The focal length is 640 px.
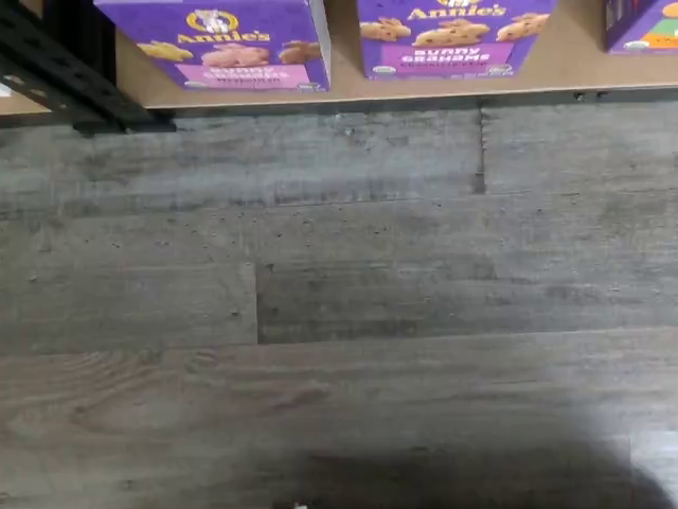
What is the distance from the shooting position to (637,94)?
64.4cm

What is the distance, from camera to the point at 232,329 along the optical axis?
2.181ft

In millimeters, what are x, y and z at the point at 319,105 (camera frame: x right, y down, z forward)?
(-30, -164, 655)

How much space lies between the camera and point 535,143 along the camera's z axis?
655 millimetres

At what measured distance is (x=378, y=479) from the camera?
0.645 metres

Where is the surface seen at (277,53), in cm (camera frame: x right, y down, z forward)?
(-5.4, -16.2, 48.9)

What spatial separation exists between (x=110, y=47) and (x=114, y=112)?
2.35 inches

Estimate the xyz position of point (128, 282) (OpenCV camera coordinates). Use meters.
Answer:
(-0.231, 0.017, 0.675)

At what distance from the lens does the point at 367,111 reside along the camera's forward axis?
668mm

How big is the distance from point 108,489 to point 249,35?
0.478 m

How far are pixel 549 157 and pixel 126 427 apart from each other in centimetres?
51.6

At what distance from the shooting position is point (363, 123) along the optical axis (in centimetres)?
66.8

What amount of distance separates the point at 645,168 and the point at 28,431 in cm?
69.0

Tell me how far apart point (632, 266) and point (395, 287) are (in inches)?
9.32

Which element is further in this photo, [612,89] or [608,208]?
[608,208]

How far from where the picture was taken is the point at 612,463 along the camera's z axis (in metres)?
0.631

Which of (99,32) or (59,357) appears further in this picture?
(59,357)

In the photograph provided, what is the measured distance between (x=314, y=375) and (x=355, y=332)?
0.062 m

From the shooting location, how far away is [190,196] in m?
0.676

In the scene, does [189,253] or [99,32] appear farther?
[189,253]

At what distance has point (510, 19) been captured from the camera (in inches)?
18.22
